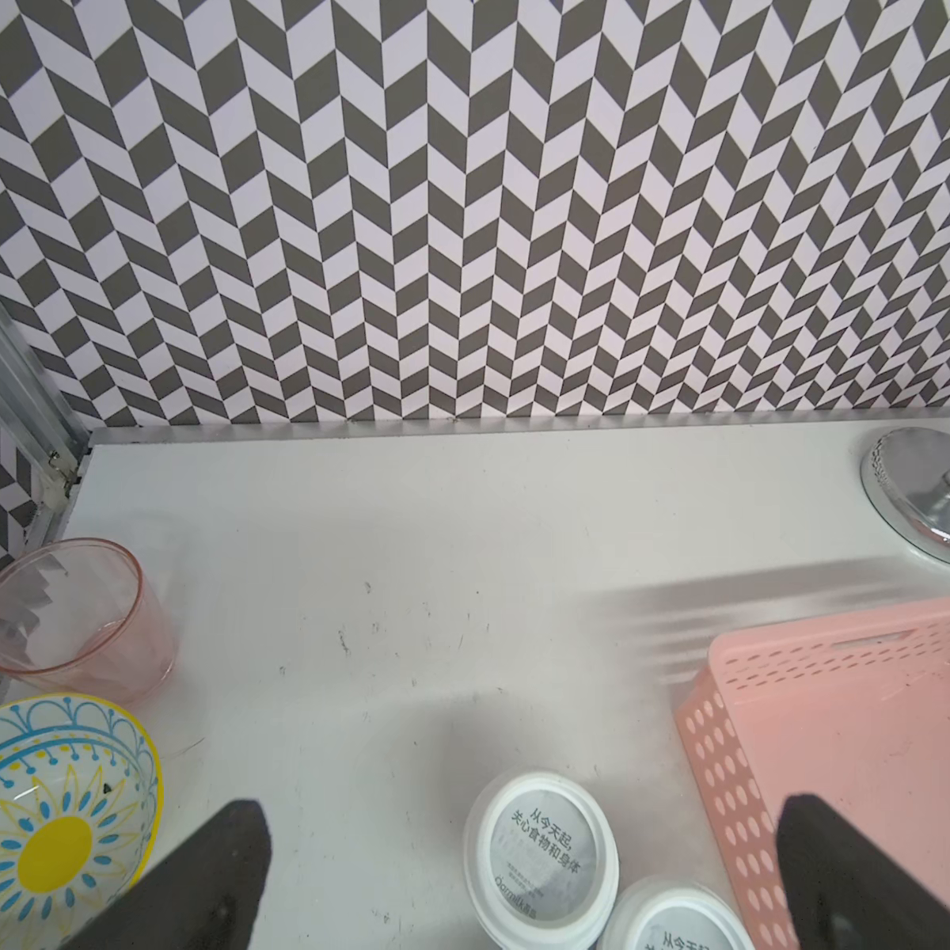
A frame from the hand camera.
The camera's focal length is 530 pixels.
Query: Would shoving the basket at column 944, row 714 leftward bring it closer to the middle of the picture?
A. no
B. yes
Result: B
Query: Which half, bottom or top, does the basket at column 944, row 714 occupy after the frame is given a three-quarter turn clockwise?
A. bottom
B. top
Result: B
